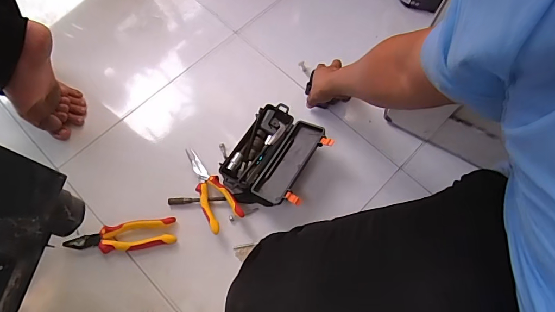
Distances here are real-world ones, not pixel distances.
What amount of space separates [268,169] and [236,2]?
728 millimetres

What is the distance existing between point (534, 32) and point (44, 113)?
0.804 meters

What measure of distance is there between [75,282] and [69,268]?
2.7 cm

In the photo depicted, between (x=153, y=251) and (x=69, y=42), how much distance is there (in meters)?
1.173

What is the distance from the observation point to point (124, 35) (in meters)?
1.524

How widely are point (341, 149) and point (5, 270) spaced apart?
0.578 meters

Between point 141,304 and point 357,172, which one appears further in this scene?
point 357,172

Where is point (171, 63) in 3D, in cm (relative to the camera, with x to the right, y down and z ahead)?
(-50.3, -43.6, 177.5)

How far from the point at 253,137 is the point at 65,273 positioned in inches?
16.58

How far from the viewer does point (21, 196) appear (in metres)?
0.407

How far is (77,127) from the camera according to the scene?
79.1 centimetres

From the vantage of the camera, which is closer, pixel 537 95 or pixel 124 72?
pixel 537 95

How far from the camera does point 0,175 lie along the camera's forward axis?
0.388 metres

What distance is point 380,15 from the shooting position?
950mm

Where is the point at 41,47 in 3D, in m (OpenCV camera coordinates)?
(-0.413, -0.190, 0.656)

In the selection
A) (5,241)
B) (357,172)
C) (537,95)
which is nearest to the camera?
(537,95)

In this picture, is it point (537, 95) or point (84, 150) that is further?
point (84, 150)

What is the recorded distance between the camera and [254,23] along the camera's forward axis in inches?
35.44

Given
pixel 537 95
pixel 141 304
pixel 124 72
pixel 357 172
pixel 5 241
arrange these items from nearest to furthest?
pixel 537 95
pixel 5 241
pixel 141 304
pixel 357 172
pixel 124 72

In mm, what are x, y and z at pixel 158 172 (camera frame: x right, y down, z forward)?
(-254, 34, 803)

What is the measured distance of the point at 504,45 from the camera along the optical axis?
0.715 feet

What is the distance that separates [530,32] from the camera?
0.200 meters

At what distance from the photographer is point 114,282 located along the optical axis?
2.232 feet
